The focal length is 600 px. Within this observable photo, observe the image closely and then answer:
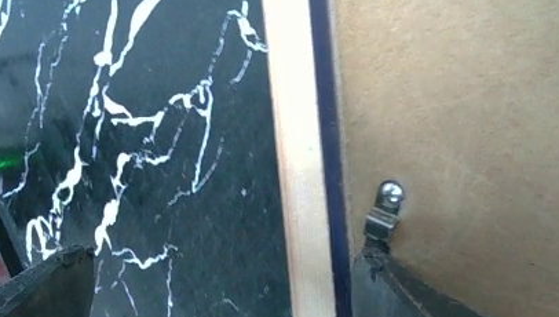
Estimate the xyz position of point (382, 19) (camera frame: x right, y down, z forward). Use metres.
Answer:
(0.024, -0.033, 0.146)

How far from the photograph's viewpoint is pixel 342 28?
15.4 centimetres

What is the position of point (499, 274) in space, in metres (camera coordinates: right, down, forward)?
(0.048, 0.026, 0.132)

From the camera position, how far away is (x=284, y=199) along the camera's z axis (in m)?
0.177

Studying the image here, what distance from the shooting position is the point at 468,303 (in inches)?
5.42

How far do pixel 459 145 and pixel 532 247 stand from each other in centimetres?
2.7

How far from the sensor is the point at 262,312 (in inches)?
7.77

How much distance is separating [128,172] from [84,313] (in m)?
0.110

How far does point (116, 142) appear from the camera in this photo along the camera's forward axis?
249 millimetres

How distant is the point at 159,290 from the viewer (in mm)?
238

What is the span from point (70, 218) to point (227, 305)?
0.116m

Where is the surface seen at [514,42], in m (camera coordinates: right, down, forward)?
(0.047, -0.023, 0.125)

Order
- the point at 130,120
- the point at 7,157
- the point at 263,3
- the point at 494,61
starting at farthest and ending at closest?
1. the point at 7,157
2. the point at 130,120
3. the point at 263,3
4. the point at 494,61

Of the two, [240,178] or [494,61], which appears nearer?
[494,61]

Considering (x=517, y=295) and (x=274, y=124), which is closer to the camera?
(x=517, y=295)

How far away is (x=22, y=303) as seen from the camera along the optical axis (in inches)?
3.93

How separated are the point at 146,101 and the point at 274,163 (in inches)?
2.81

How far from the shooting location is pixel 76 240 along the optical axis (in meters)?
0.283

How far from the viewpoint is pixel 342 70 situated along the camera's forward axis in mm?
156

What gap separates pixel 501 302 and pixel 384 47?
2.53 inches

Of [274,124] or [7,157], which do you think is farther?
[7,157]

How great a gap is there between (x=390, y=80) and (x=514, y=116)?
0.102ft

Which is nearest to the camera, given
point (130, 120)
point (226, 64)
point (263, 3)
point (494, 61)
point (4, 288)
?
point (4, 288)
